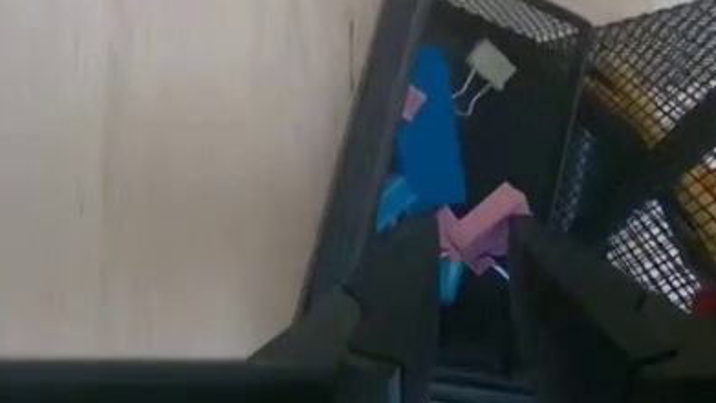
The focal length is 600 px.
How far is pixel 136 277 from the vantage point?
164mm

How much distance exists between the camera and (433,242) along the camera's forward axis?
9.1cm

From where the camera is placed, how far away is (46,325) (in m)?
0.159

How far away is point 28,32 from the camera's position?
151 mm

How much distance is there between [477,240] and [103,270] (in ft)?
0.329

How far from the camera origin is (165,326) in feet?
0.551

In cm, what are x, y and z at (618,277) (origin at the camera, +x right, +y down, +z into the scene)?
(3.5, 1.0, 7.7)

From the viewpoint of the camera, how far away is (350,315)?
69 millimetres

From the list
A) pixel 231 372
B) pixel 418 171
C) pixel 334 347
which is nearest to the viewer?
pixel 231 372

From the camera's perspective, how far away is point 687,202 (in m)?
0.132

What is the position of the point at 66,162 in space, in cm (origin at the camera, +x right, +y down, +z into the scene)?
(-7.2, -1.0, 15.6)

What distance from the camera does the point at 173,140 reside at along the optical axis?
164 millimetres

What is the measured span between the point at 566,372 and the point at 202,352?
119 millimetres

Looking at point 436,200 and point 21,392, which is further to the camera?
point 436,200

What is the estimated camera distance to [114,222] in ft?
0.529

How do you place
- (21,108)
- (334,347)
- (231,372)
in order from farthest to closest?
(21,108), (334,347), (231,372)

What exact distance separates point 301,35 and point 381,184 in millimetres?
52

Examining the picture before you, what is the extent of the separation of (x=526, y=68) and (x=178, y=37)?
0.107m

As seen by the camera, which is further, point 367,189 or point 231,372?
point 367,189

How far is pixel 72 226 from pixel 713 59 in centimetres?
16.3

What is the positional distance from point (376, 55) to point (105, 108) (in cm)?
7.3

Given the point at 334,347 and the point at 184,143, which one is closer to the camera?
the point at 334,347

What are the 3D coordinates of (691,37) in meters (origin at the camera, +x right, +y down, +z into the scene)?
(0.084, -0.041, 0.138)
